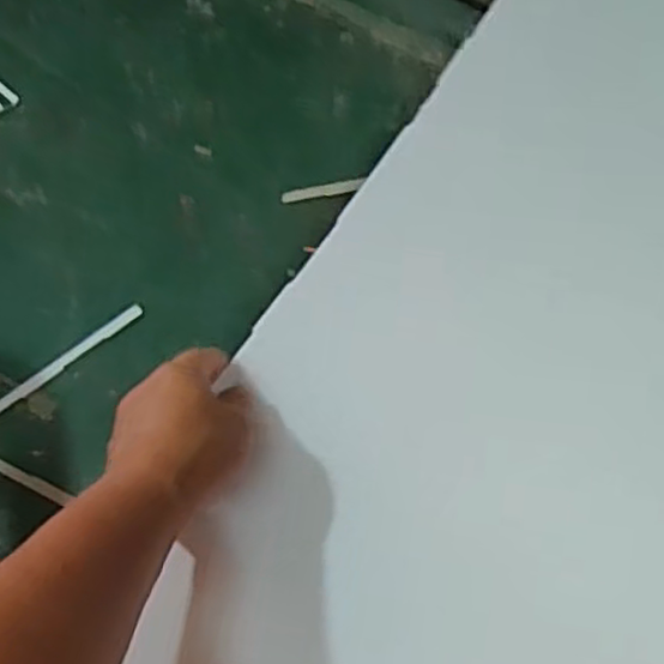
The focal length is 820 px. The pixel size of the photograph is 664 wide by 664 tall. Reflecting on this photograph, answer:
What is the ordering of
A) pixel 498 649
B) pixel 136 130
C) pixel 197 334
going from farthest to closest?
pixel 136 130, pixel 197 334, pixel 498 649

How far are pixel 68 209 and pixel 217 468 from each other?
0.608m

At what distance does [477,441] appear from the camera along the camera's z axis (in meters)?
0.576

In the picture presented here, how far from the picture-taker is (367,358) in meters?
0.558

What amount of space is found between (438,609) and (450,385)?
0.157 meters

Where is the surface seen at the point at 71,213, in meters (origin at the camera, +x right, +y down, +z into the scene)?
(-0.276, -0.123, 0.921)

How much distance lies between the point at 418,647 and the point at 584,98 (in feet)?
1.359

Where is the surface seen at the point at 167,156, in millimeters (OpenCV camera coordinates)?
(-178, -189, 943)

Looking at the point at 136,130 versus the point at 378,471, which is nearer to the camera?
the point at 378,471

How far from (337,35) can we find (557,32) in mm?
425

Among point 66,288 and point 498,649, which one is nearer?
point 498,649

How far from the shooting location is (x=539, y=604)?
0.555m

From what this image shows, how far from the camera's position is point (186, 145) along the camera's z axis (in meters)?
0.950

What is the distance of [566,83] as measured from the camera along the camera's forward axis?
0.617 meters

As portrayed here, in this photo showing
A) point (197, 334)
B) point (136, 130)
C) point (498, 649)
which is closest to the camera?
point (498, 649)

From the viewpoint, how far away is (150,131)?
959 mm

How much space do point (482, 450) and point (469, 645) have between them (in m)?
0.137

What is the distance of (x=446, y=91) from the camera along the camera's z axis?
24.10 inches

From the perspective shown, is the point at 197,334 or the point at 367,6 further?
the point at 367,6

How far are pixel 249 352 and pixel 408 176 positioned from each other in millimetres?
172

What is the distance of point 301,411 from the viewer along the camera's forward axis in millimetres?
536

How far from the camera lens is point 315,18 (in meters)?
1.012

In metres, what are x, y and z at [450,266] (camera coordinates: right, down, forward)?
(0.084, -0.045, 0.579)
